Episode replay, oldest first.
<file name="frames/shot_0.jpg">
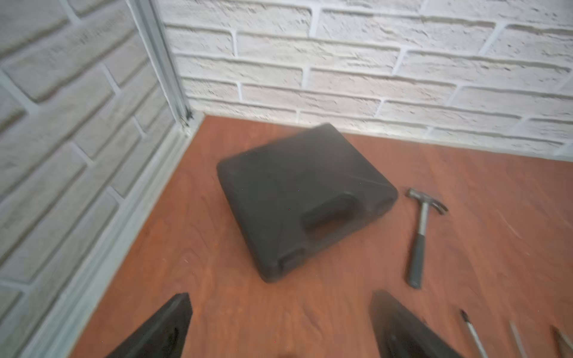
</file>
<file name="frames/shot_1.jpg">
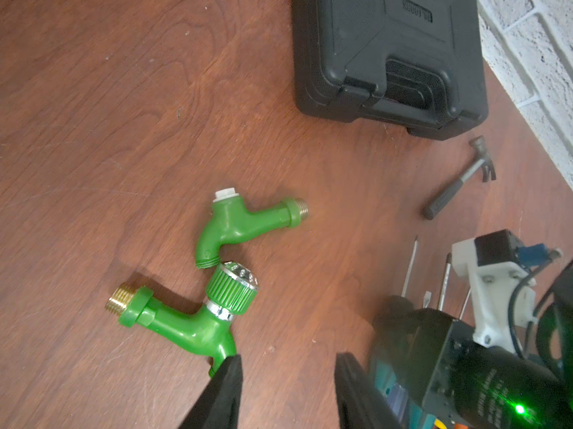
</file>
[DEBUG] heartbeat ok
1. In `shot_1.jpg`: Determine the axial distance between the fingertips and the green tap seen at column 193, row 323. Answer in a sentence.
It's 7.0cm.
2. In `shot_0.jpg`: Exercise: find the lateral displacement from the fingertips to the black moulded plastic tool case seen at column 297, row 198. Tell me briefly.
Probably 2.0cm to the right.
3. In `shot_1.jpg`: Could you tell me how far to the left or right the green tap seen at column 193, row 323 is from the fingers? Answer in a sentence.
It comes to 7.5cm to the left.
